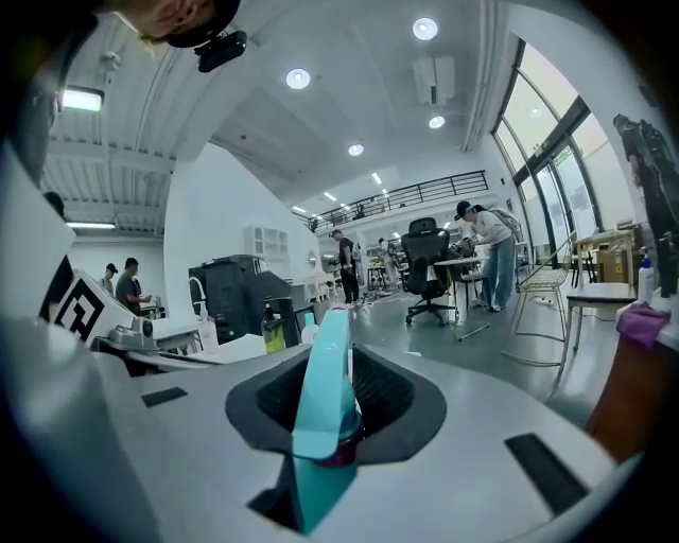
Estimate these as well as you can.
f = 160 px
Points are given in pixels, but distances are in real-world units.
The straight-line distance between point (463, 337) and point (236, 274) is 218 centimetres.
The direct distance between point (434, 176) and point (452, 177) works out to 63 centimetres.
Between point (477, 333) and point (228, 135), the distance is 688 centimetres.
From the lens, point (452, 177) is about 433 centimetres away.
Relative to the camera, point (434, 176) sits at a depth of 470 centimetres.
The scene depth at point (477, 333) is 107 centimetres.
